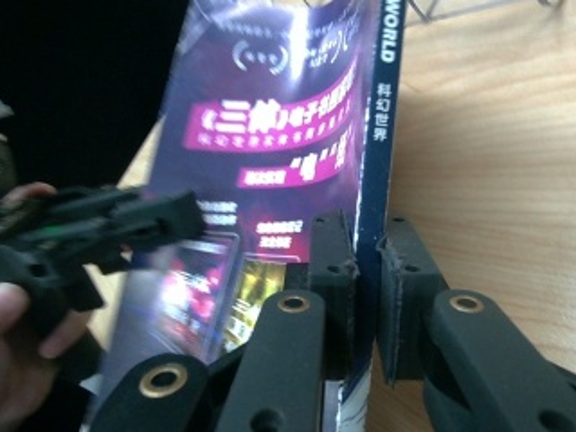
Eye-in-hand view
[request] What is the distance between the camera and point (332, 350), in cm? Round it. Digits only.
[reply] 8
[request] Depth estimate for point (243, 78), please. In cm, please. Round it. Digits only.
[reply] 21
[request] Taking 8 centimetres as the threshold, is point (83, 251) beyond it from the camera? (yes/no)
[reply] yes
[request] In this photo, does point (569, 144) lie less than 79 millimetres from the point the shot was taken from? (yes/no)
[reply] no
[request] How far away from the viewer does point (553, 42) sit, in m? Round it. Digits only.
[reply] 0.17
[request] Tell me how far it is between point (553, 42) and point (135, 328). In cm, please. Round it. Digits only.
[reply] 23
